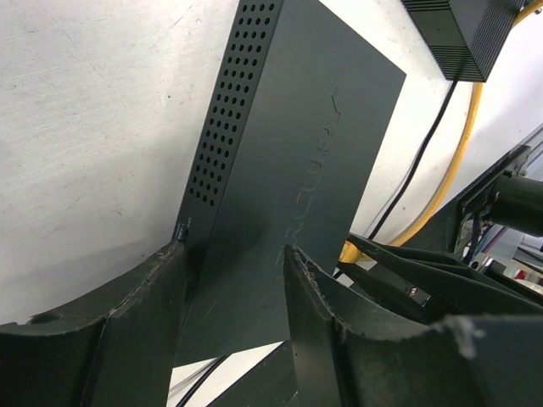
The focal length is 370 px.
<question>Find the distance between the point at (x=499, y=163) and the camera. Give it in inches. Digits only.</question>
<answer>18</answer>
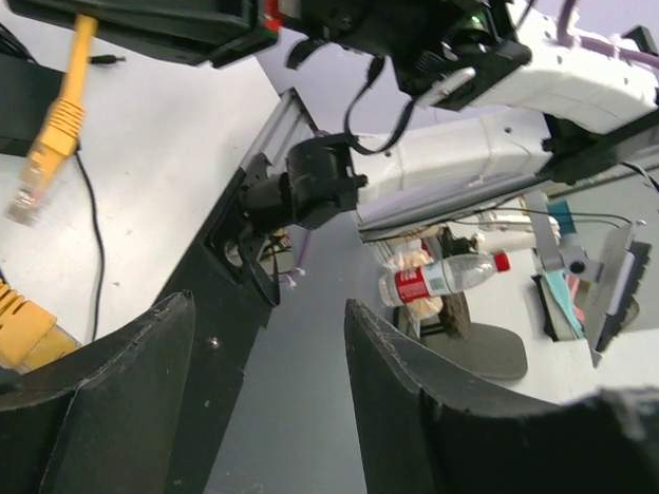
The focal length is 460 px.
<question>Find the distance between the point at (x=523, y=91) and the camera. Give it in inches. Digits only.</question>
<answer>13</answer>
